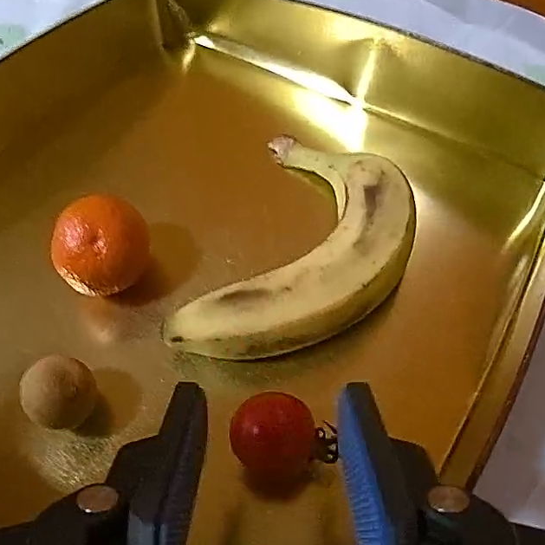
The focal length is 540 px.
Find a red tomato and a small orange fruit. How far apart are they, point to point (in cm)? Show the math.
Red tomato: at (270, 431), depth ~ 15.1 cm
Small orange fruit: at (97, 235), depth ~ 18.9 cm
Gap in the image plane ~ 8.7 cm
Depth gap = 18.9 - 15.1 = 3.8 cm
Distance = sqrt(gap in the image plane**2 + depth gap**2) = sqrt(8.7**2 + 3.8**2) = 9.5 cm
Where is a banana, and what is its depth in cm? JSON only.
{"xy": [284, 309], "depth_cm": 17.8}
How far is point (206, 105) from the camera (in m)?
0.293
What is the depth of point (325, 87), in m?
0.295
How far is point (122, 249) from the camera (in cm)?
19.3
